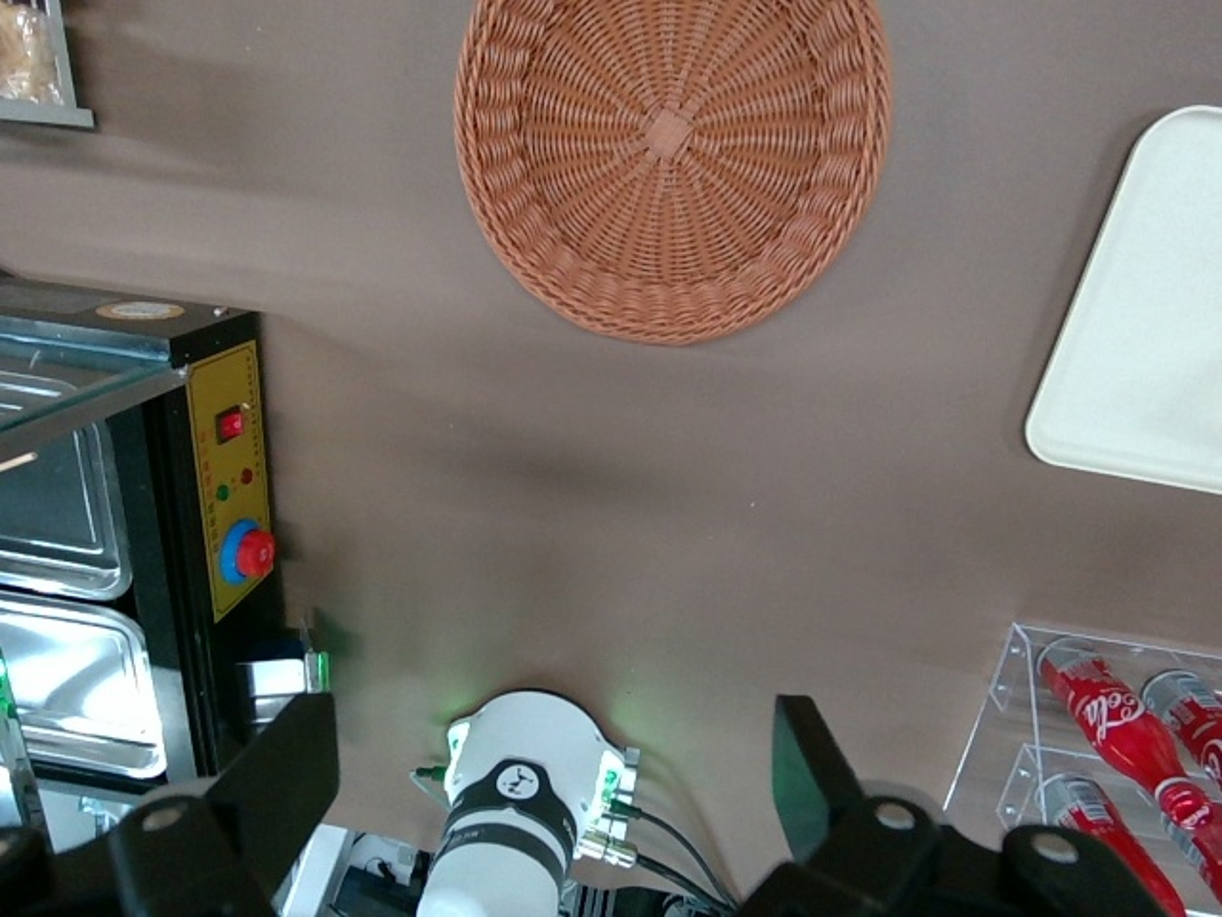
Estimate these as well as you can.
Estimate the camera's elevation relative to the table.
602 mm
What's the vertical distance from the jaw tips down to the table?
474 mm
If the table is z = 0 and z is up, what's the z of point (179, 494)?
128 mm
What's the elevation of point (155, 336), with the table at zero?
117 mm
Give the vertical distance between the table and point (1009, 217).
0 mm
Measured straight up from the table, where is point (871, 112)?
49 mm
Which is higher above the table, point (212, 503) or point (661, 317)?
point (212, 503)
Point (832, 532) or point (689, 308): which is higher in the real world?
point (689, 308)
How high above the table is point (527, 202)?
23 mm
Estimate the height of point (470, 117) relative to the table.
52 mm
